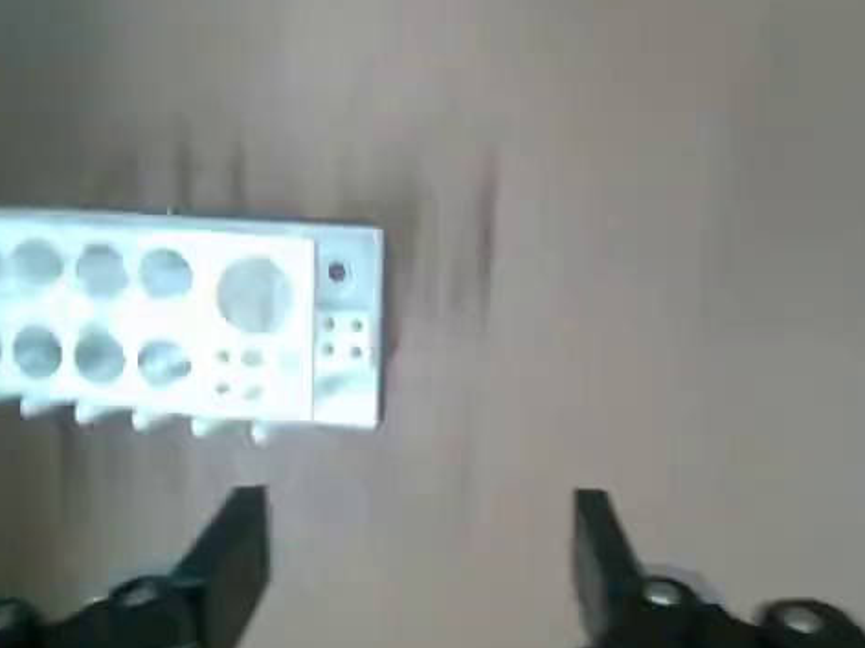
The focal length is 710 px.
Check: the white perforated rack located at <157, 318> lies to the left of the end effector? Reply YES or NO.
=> YES
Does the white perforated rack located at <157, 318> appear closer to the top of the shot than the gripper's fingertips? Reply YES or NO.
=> YES.
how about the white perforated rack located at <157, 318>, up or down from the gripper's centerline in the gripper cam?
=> Go up to aim at the white perforated rack located at <157, 318>.
